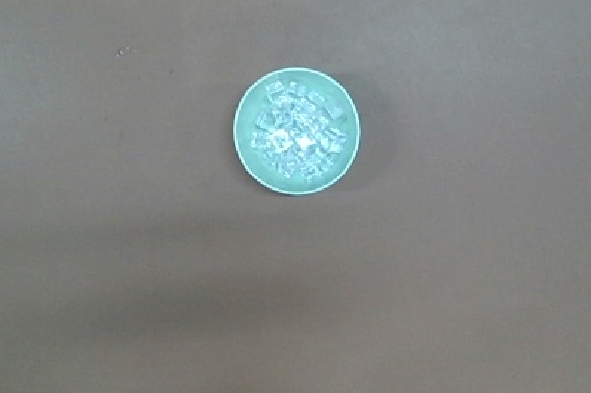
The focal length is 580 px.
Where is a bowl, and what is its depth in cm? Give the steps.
Position in the image: (244, 137)
Opposite edges: (296, 67), (296, 195)
Size in pixels = 195 − 67 = 128 px
True size ≈ 13.8 cm
Depth = focal length × true size / size in pixels = 580 × 13.8 / 128 = 62.5 cm
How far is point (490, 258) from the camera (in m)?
0.687
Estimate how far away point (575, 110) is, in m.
0.657
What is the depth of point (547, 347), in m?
0.706
